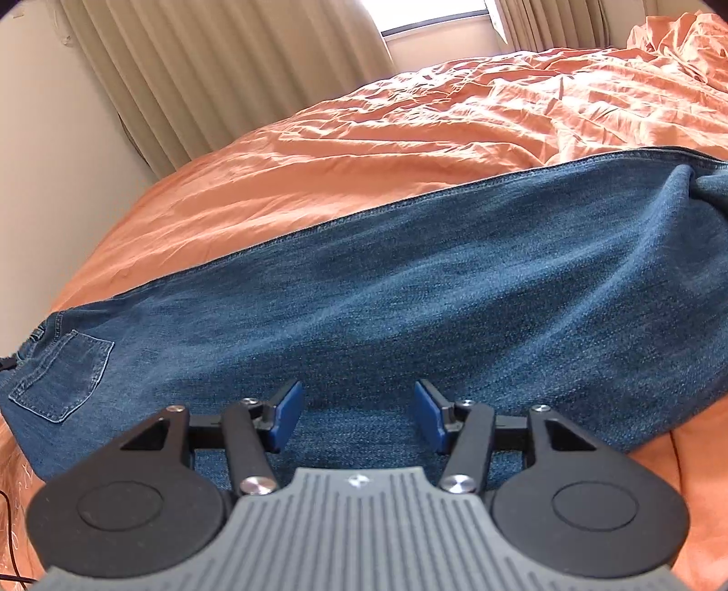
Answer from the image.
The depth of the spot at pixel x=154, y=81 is 49.3 inches.
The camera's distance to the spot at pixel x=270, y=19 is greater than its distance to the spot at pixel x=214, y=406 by 35.3 inches.
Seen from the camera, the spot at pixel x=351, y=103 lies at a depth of 27.9 inches.
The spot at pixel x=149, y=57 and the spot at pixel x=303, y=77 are 34.9 inches apart.
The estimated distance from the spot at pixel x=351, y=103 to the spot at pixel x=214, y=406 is 29.8 inches.
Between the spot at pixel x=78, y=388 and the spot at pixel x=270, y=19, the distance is 63.4 inches.
